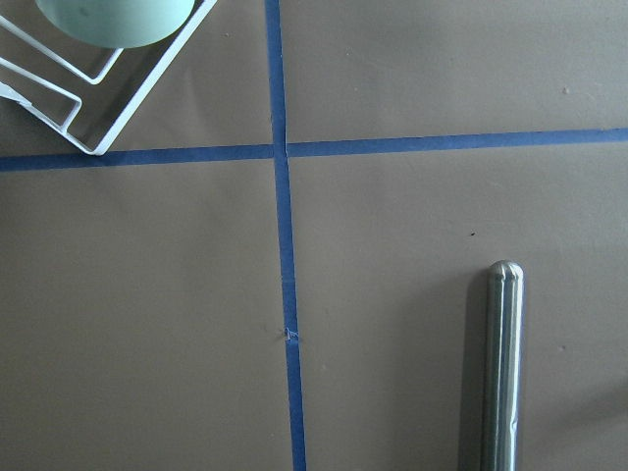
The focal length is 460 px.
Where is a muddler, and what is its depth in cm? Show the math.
Pixel: (495, 373)
Edges: (486, 365), (521, 366)
Apparent span = sqrt((521 - 486)**2 + (366 - 365)**2) = 35 px
Real span ~ 2.5 cm
Depth = focal length * real span / apparent span = 460 * 2.5 / 35 = 32.9 cm
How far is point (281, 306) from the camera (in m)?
0.330
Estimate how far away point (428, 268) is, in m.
0.334
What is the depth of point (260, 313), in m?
0.329
